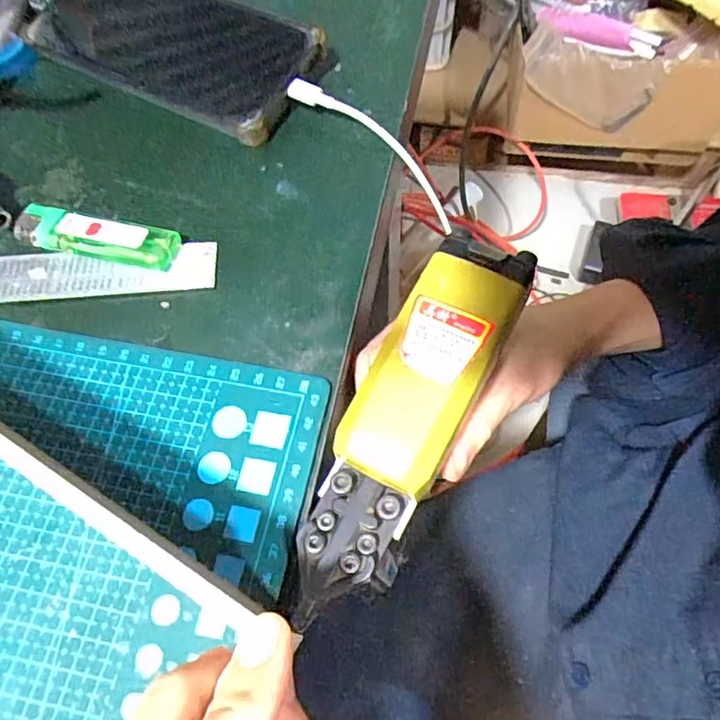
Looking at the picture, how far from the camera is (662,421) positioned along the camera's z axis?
39.1 cm

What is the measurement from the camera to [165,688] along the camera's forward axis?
0.429 ft

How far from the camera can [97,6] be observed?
357mm

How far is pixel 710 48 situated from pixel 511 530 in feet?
3.069

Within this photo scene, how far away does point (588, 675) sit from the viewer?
0.992 feet

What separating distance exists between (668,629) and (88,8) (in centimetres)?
49.7

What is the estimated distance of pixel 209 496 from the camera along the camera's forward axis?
215 millimetres

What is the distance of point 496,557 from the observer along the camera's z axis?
37.5cm

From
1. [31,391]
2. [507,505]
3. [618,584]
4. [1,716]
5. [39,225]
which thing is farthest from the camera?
[507,505]

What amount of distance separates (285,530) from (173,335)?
101 mm

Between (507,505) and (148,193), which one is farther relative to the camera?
(507,505)

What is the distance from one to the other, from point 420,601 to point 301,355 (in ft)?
0.710

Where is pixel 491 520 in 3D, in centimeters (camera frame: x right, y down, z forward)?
(9.0, 11.0, 38.7)

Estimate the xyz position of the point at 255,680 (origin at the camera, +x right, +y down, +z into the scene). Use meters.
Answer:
(-0.023, 0.070, 0.126)

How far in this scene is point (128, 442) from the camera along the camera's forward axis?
0.226 m

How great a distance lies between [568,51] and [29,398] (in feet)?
3.217

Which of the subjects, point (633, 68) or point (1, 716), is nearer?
point (1, 716)

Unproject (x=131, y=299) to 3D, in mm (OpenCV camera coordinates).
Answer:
(-104, -27, 261)

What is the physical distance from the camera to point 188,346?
249 millimetres

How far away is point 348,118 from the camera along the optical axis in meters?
0.304

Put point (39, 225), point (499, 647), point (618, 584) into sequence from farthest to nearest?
1. point (499, 647)
2. point (618, 584)
3. point (39, 225)

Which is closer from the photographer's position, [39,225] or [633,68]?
[39,225]

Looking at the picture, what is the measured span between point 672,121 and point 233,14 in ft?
3.084
